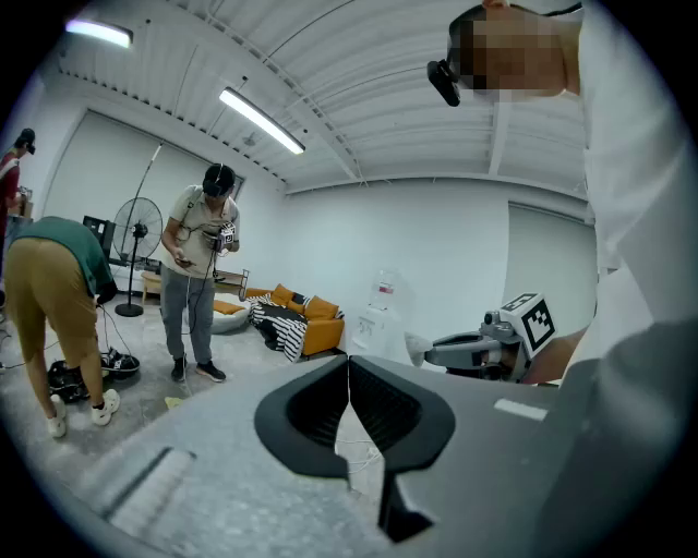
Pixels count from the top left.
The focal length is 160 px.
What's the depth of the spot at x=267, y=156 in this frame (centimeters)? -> 256.0 cm or so.
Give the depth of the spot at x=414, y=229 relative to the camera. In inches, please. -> It's 79.9 in away.
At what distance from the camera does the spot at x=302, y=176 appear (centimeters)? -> About 312.2 cm from the camera.
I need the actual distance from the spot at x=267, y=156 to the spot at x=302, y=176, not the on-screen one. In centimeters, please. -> My estimate is 81.9 cm.
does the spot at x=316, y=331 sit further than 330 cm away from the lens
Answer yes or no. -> No
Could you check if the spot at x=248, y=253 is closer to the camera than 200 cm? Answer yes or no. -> No
